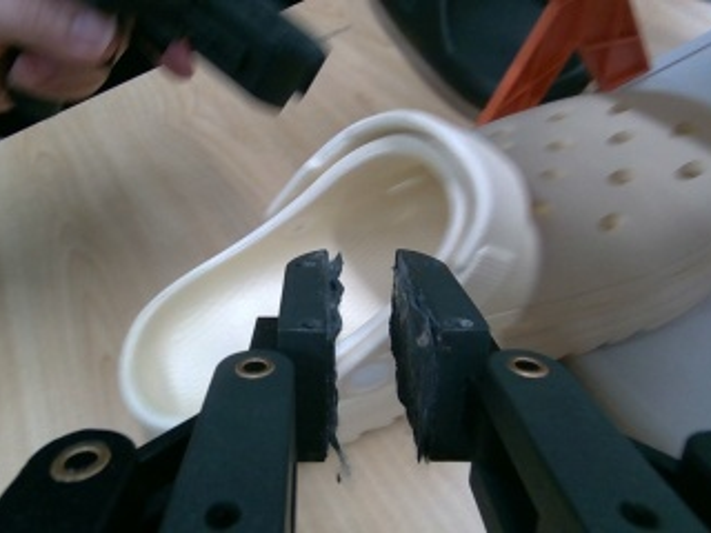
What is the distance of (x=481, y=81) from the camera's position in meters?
0.312

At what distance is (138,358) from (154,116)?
25.8 cm

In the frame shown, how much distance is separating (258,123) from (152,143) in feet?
0.272

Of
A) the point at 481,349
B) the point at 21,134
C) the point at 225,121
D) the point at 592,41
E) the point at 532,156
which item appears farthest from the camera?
the point at 21,134

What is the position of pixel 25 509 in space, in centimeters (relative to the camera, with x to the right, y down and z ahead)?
(-3.4, 2.5, 4.7)

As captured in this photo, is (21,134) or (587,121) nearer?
(587,121)

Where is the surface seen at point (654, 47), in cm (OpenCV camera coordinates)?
(20.4, -15.0, 34.3)

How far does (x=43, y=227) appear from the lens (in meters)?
0.314

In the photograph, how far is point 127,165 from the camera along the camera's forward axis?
13.46 inches

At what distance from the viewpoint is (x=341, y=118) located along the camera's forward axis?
0.341 metres

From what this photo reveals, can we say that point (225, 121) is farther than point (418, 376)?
Yes

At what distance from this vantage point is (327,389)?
0.077 metres

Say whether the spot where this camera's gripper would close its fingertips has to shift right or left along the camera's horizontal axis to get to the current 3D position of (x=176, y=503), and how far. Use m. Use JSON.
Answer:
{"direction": "left", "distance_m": 0.019}

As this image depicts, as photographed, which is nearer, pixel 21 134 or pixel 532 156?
pixel 532 156

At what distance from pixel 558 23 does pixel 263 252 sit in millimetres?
184

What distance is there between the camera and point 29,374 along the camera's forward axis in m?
0.248

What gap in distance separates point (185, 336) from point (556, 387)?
161 millimetres

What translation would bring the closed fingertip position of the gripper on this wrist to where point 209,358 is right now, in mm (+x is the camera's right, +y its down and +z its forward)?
(-61, 31, 81)

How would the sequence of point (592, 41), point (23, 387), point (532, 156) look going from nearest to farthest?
point (532, 156), point (23, 387), point (592, 41)

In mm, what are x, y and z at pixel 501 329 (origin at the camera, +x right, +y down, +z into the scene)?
(51, 22, 175)

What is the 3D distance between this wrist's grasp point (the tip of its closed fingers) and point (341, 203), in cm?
8.9

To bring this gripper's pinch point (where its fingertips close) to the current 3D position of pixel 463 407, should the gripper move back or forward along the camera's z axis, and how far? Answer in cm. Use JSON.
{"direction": "back", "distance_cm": 3.5}

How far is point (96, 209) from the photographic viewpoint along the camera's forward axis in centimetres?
31.8

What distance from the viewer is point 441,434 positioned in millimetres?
79

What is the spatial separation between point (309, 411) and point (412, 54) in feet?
1.174

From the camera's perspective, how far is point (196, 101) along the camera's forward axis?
1.240 ft

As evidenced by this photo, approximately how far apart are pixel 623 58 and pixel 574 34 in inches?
2.10
